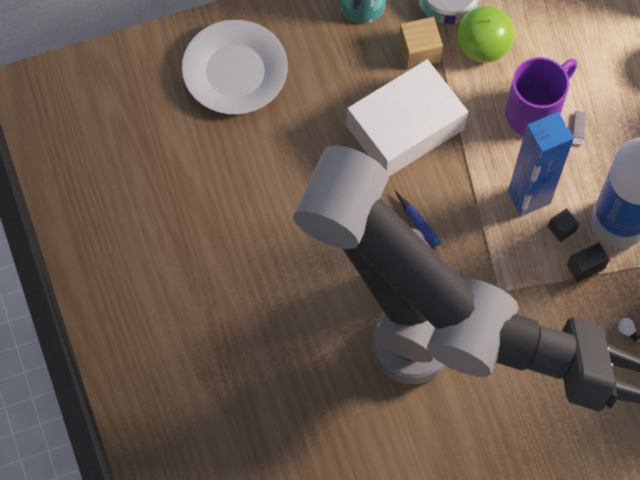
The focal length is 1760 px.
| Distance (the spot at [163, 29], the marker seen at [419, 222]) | 0.5 metres |
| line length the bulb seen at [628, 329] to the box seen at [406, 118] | 0.4 metres |
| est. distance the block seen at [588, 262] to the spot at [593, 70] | 0.3 metres |
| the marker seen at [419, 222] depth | 2.3 metres |
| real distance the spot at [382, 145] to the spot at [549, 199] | 0.2 metres |
